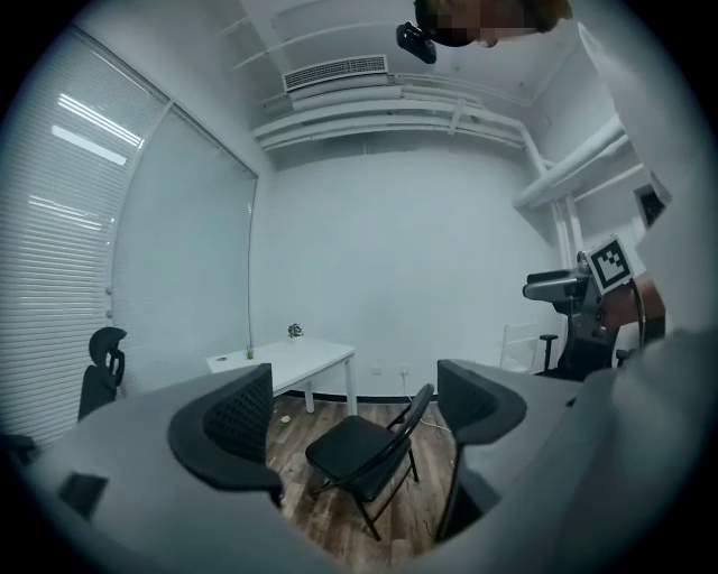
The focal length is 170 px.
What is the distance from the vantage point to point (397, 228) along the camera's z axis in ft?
5.135

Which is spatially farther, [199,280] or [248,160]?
[248,160]

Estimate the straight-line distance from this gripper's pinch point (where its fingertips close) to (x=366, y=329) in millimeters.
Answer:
1503

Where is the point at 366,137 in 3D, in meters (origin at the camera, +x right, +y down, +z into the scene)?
(0.117, -1.772, 1.663)

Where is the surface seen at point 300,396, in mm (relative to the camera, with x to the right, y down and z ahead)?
(-628, 1253, 1633)

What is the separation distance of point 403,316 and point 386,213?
3.321 ft

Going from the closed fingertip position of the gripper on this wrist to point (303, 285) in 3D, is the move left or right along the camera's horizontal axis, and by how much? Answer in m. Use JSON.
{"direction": "left", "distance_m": 0.543}

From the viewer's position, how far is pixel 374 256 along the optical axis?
1584 millimetres

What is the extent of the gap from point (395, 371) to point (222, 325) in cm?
157.2

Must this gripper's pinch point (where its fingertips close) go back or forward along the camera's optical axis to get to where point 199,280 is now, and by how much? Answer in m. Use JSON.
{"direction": "forward", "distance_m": 0.820}

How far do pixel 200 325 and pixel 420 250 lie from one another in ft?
6.215

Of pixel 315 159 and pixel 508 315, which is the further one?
pixel 315 159

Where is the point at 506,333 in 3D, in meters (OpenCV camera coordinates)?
(1.103, 0.366, 0.982)

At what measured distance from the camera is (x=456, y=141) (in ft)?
4.924

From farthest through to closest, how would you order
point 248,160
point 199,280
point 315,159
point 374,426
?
point 315,159, point 248,160, point 199,280, point 374,426

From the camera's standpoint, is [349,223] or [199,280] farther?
[349,223]

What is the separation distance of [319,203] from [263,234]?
0.693m

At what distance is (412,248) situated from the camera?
153.9cm

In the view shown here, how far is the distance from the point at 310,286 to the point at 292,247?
46.8 centimetres

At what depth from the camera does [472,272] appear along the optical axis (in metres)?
1.450

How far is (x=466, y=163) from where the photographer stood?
4.861 ft

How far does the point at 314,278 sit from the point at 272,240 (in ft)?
2.243

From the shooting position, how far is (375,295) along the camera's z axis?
1566 mm

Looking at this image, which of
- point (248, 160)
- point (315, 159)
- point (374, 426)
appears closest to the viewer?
point (374, 426)

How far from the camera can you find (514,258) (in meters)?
1.385

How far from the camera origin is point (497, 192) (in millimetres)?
1423

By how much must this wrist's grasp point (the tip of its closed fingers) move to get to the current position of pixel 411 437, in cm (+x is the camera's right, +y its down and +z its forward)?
(41.7, 114.8, 90.7)
